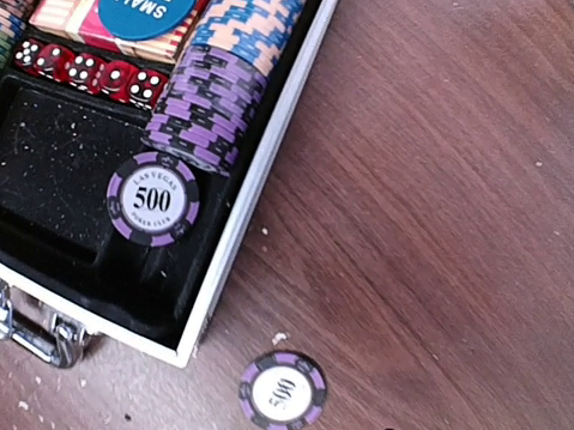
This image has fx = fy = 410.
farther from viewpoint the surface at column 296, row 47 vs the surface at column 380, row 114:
surface at column 380, row 114
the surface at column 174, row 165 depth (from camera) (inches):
6.5
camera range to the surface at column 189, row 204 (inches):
6.6
